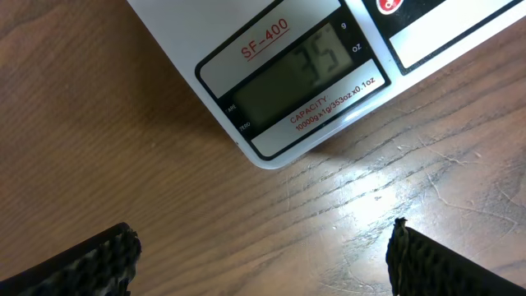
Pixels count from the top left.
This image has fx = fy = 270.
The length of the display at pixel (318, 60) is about fifty-one millimetres.
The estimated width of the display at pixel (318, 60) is nineteen millimetres.
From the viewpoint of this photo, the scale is one hundred fourteen millimetres away.
